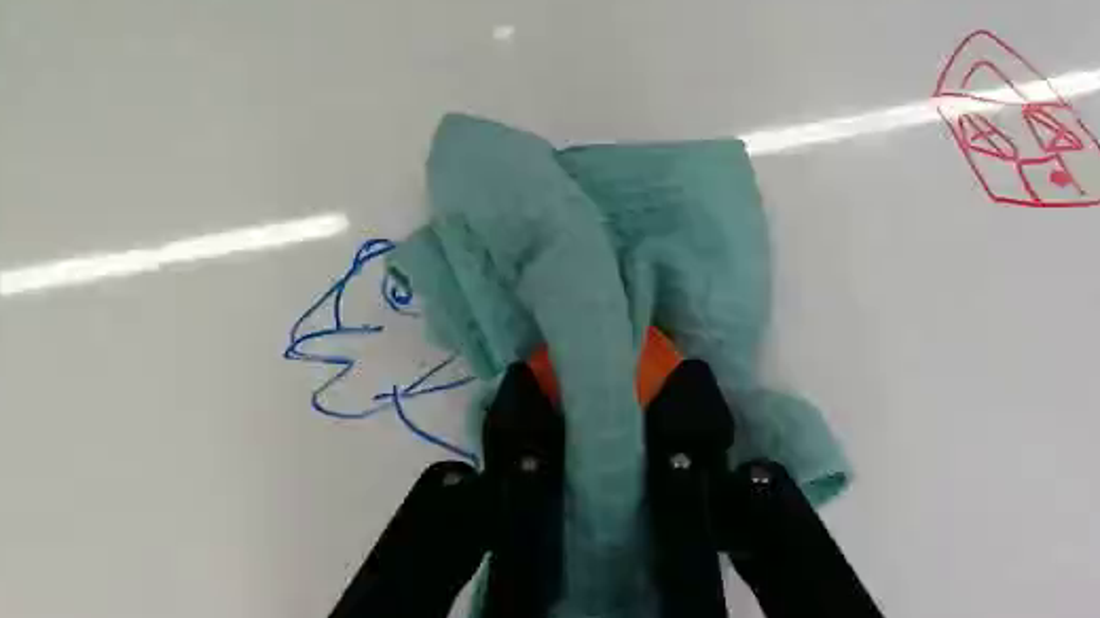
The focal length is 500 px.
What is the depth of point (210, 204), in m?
0.234
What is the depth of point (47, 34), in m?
0.257
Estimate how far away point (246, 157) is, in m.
0.239
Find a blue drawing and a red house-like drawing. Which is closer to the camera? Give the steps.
Blue drawing: pixel (362, 348), depth ≈ 21.6 cm
Red house-like drawing: pixel (1031, 142), depth ≈ 24.0 cm
Compare the depths: 21.6 < 24.0
Closer: blue drawing
